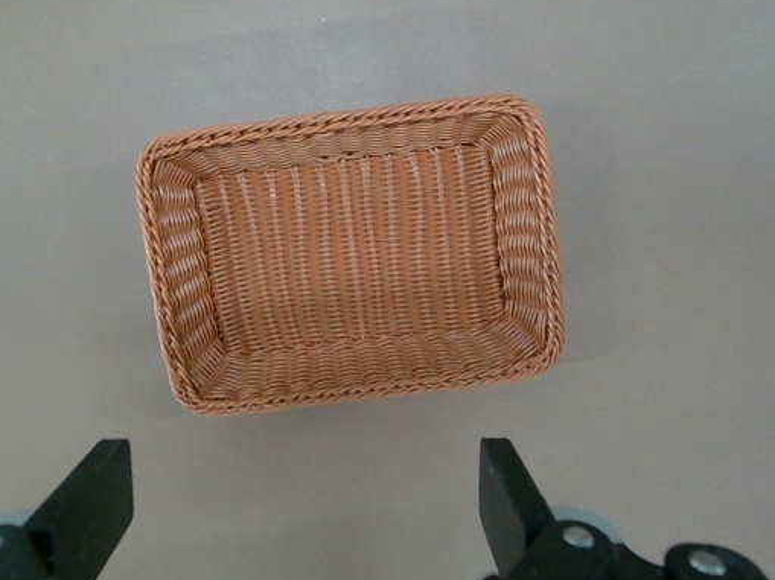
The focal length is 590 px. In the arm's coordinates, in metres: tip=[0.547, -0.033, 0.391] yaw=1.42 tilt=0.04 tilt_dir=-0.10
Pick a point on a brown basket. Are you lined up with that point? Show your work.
Brown basket: at (358, 253)
Going straight down, the gripper lands at: (332, 242)
Error right in the picture ≈ 0.024 m
Error up in the picture ≈ -0.012 m
Picture right, in the arm's axes = (cos(yaw), sin(yaw)) = (cos(1.42), sin(1.42)) = (0.150, 0.989)
Picture up, in the arm's axes = (-sin(yaw), cos(yaw)) = (-0.989, 0.150)
Move = error right · picture right + error up · picture up = 0.024 · (0.150, 0.989) + (-0.012) · (-0.989, 0.150) = (0.015, 0.022) m
Goal = tip + move = (0.547, -0.033) + (0.015, 0.022) = (0.562, -0.011) m
Distance to move = √(0.015² + 0.022²) = 0.027 m
Lined up (within 0.02 m)? 0.027 ≥ 0.02, so no
